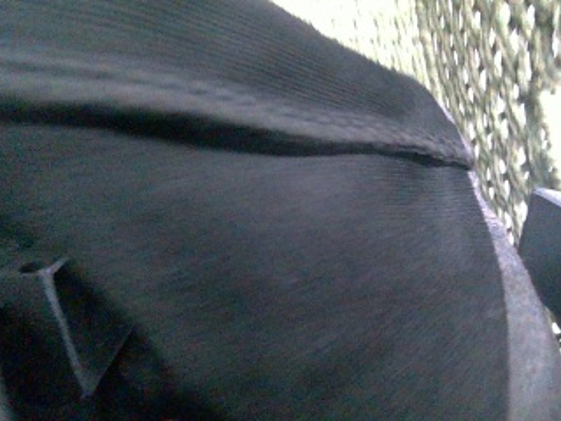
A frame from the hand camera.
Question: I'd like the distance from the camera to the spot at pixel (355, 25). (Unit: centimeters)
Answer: about 20.5 centimeters

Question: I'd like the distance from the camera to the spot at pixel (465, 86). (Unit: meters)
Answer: about 0.171 meters

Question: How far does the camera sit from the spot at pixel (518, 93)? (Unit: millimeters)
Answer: about 135 millimeters

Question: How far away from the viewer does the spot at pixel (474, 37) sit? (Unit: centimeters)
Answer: about 16.1 centimeters

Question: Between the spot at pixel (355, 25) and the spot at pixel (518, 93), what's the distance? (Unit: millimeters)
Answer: about 102 millimeters

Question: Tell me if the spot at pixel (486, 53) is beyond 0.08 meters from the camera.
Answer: yes

